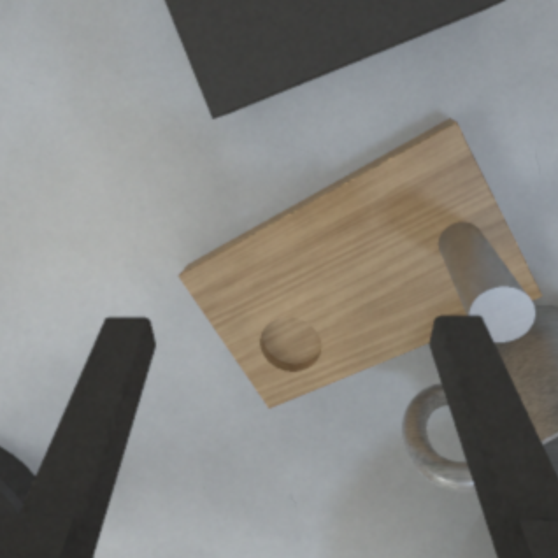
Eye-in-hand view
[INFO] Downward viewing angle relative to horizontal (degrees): 65°
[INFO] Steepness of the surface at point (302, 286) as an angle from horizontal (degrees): 0°
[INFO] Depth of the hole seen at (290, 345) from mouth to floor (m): 0.007 metres
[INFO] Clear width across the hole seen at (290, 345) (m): 0.029 metres
